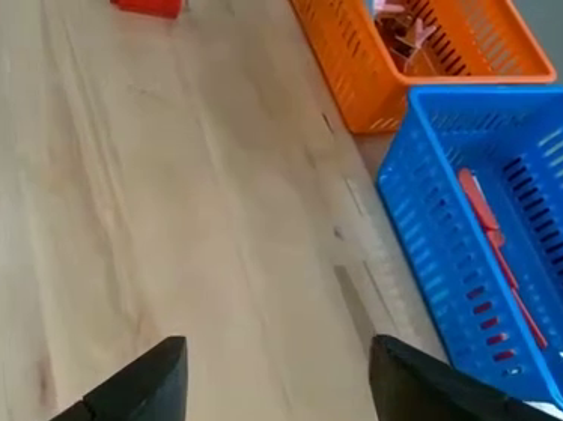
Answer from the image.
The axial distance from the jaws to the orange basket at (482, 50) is 23.0 cm.
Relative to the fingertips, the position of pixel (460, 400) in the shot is lower.
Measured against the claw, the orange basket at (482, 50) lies right.
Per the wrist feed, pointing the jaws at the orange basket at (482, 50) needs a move up.
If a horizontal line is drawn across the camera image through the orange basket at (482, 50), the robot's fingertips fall below it.
